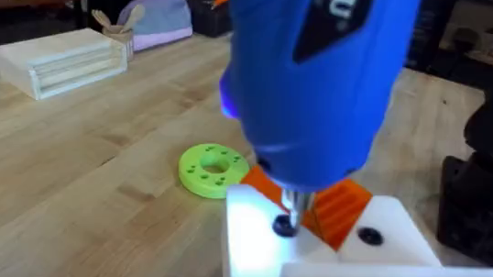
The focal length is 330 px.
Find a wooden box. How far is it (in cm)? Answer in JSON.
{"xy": [65, 61], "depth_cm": 56.9}
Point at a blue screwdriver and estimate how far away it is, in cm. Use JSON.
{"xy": [321, 80], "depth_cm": 10.1}
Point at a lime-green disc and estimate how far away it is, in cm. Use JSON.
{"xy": [213, 170], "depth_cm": 43.7}
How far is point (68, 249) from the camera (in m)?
0.327
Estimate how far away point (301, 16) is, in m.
0.094
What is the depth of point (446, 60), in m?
1.669
